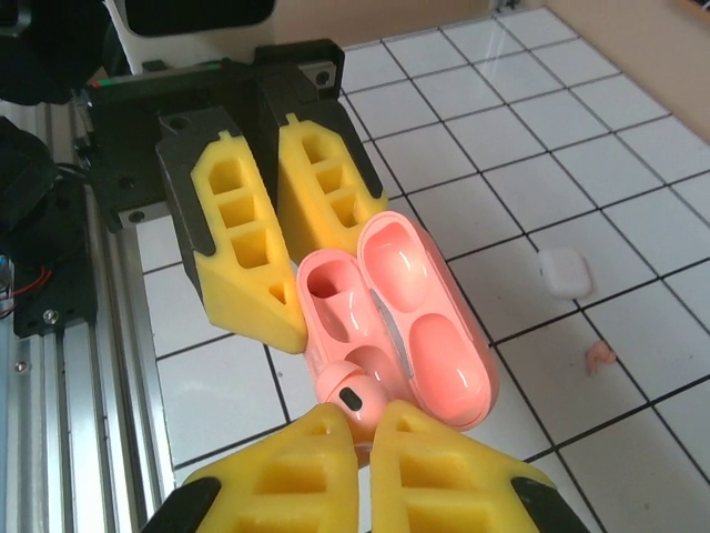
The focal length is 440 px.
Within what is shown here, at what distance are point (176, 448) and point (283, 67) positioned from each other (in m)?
0.327

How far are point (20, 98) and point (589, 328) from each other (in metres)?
0.468

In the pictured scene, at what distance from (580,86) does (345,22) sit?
1.229 feet

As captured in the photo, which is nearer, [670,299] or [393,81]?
[670,299]

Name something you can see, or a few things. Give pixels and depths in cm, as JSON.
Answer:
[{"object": "salmon-pink earbud", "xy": [352, 398], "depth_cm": 9.4}, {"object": "white earbud", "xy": [563, 271], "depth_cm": 43.6}]

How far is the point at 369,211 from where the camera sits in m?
0.140

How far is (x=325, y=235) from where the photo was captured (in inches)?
5.41

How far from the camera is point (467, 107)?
0.597 metres

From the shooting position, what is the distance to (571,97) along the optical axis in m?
0.608

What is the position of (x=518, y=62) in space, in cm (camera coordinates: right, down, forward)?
(24.6, -31.2, 65.2)

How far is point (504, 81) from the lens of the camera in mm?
627

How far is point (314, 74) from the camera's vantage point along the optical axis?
0.556 feet

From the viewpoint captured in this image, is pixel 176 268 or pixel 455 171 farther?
pixel 455 171

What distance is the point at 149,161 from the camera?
0.494 feet

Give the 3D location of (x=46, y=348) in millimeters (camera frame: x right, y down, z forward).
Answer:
(-289, 72, 406)

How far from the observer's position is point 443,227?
0.486 m

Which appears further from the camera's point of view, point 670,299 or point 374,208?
point 670,299

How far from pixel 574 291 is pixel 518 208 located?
121 mm
